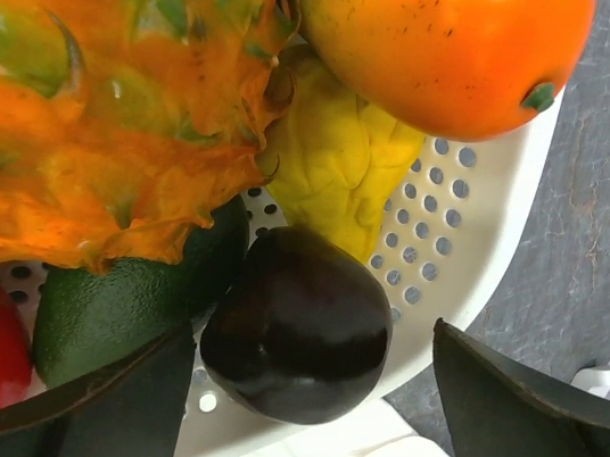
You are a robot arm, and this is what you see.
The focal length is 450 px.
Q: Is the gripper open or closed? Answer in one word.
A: Open
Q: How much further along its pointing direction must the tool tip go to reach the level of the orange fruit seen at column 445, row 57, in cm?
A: 0.6 cm.
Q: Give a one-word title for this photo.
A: Produce
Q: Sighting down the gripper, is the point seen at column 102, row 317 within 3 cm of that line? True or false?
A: false
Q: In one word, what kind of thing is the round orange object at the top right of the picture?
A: Fruit
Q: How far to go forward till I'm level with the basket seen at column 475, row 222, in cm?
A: Approx. 3.3 cm.
